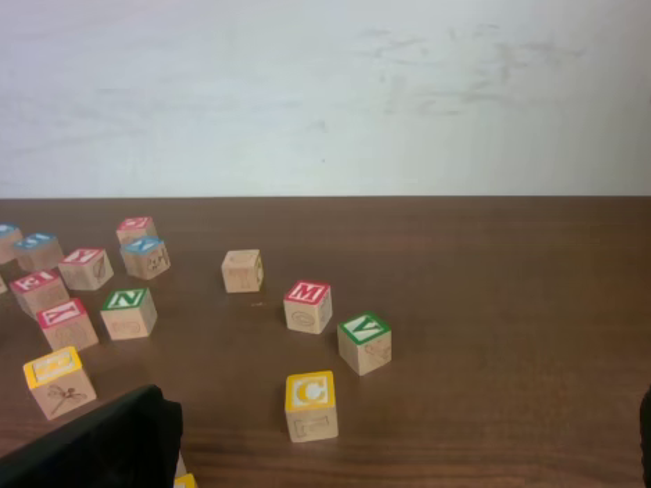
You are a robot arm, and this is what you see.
**Would a 0.65 in slot accommodate the block at (313, 423) widthwise? (yes/no)**
no

**Give me the range from the camera to the wooden cube at (60, 386). Answer in inches. A rough figure will do.**
12

**What distance separates the block at (313, 423) from the camera (inches)? A rough figure will do.**
11

